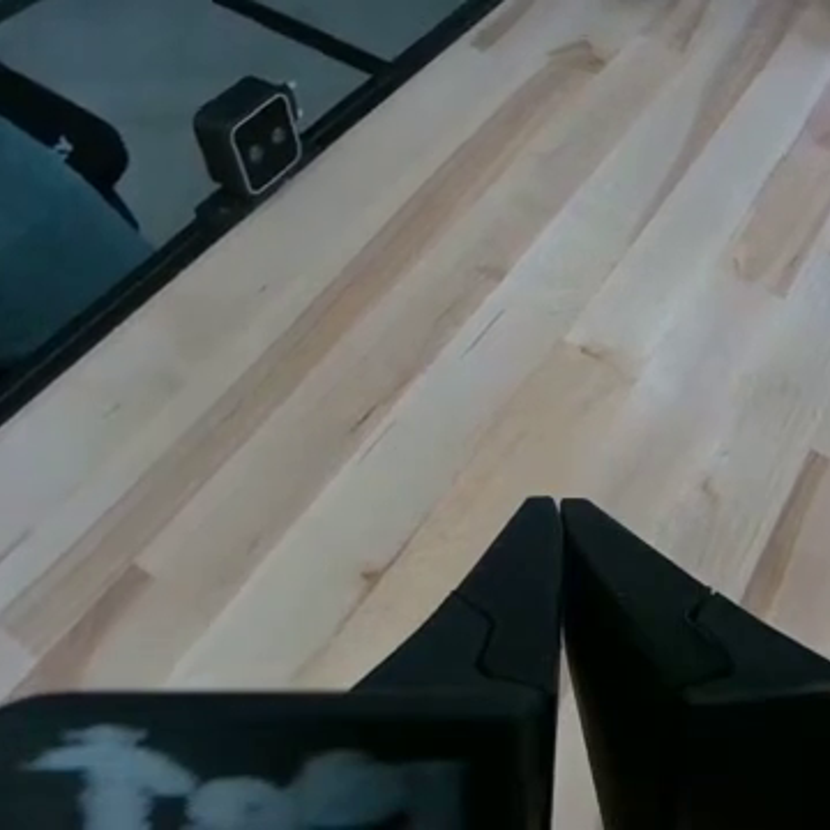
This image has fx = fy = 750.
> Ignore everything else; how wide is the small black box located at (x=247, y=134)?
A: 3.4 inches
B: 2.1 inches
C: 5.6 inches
B
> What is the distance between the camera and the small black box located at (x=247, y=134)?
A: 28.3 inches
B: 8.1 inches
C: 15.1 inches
C
